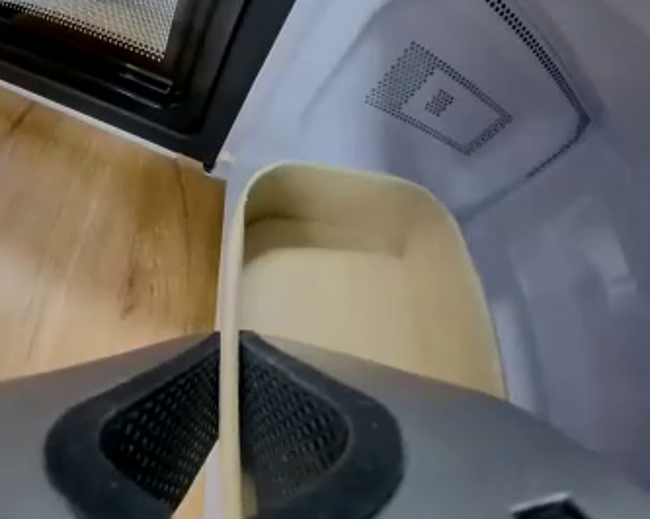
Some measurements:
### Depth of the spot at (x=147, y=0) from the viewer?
About 10.5 centimeters from the camera.

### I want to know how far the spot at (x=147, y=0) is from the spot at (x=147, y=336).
Around 20.3 centimeters.

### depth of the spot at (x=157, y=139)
About 18.2 centimeters from the camera.

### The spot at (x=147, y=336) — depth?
It's 15.5 centimeters away.

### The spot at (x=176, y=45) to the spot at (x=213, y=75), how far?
I get 3.2 centimeters.

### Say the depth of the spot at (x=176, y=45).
Approximately 13.1 centimeters.

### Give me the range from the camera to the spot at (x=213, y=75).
Somewhere near 14.2 centimeters.

